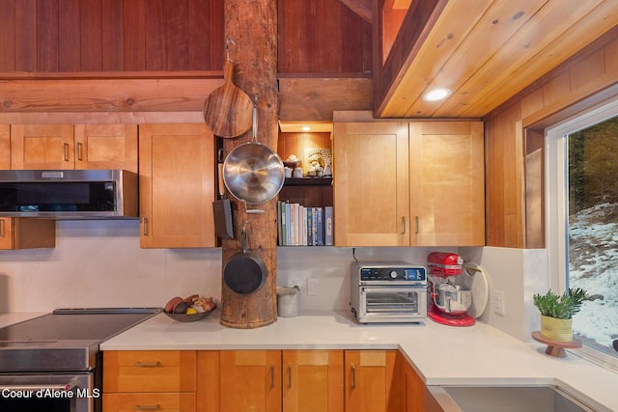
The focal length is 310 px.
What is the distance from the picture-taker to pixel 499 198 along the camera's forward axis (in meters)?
1.66

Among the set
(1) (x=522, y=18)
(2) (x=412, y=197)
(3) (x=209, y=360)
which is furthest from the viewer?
(2) (x=412, y=197)

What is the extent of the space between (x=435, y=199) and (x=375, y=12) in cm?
120

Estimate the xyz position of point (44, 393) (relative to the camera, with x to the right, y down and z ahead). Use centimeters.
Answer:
(-117, 83, 138)

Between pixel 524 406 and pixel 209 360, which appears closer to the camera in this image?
pixel 524 406

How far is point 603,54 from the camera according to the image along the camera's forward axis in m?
1.07

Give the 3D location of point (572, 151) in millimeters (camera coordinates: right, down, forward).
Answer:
(1200, -251, 1417)

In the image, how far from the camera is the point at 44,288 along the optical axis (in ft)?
6.85

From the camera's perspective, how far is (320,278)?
2.09 m

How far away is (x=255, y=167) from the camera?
1687mm

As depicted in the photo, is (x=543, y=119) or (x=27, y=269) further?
(x=27, y=269)

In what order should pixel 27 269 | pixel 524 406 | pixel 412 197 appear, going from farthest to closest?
pixel 27 269
pixel 412 197
pixel 524 406

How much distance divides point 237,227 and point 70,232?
4.15ft

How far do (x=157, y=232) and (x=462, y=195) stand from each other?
5.80ft

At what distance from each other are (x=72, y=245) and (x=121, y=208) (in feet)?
2.46

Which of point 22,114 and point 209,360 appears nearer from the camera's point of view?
point 209,360

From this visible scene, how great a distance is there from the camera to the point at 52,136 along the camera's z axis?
1.79 metres

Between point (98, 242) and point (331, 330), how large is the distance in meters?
1.65

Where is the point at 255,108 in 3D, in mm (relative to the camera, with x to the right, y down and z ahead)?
(-296, -538, 1716)

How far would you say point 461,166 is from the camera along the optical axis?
1.78 m

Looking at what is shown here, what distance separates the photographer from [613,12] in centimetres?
92

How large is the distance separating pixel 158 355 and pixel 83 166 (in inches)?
45.6

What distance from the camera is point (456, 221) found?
69.8 inches
